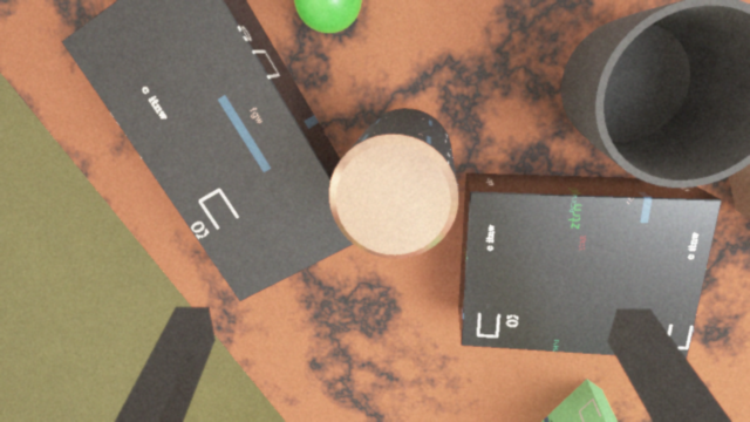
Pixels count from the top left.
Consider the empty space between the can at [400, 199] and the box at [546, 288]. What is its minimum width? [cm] 1.3 centimeters
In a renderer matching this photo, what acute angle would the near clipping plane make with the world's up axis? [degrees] 71°
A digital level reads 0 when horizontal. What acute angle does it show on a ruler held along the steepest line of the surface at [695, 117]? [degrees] 87°
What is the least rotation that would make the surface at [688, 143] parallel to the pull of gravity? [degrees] 3°
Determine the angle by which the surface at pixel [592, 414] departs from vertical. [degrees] 0°
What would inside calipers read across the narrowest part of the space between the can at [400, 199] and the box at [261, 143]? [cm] 1.2 centimeters
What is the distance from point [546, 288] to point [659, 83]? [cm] 15.4 centimeters
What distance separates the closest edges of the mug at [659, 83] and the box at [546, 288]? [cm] 1.9 centimeters
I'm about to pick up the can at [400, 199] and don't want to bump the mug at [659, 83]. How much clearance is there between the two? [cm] 7.5 centimeters
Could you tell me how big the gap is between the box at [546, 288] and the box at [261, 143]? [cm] 6.7 centimeters
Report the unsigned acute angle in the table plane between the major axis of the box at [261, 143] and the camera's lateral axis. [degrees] 60°
